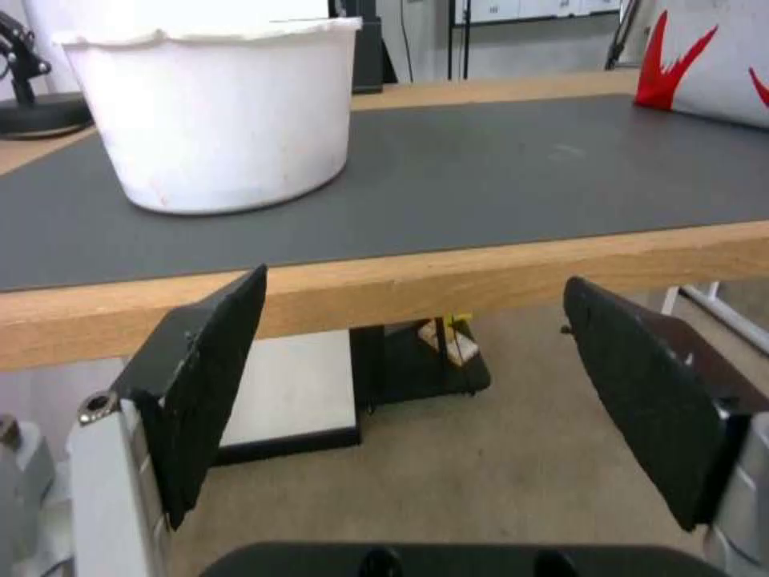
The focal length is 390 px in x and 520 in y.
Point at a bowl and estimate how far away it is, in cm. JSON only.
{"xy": [213, 111], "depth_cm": 25.1}
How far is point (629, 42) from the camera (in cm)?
202.5
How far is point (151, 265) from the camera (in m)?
0.241
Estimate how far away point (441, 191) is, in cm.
31.5
